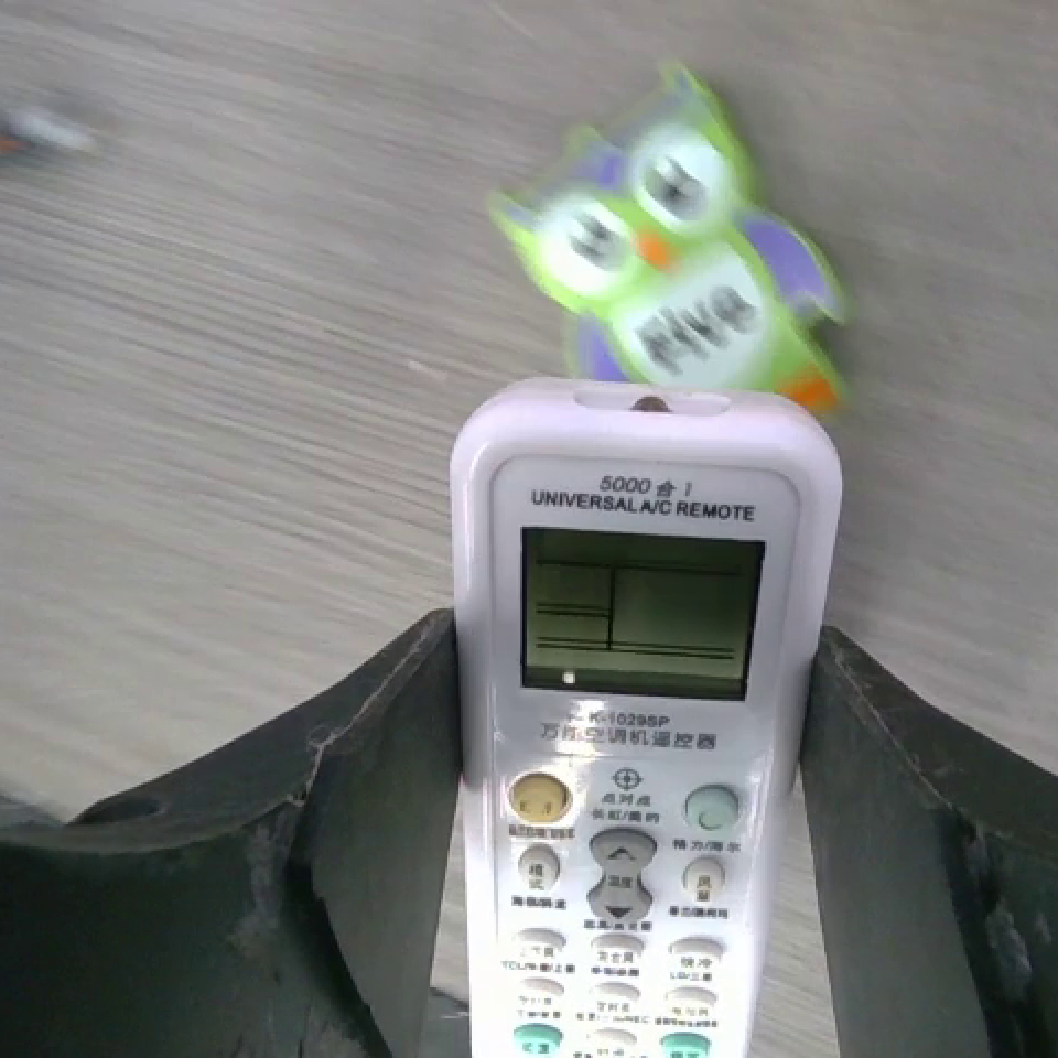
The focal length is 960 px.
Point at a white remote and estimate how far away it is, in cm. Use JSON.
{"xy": [644, 497], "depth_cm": 11.5}
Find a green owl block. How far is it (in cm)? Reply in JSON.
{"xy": [691, 281], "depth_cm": 19.3}
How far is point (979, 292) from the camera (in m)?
0.20
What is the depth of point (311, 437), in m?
0.25
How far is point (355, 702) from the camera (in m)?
0.10
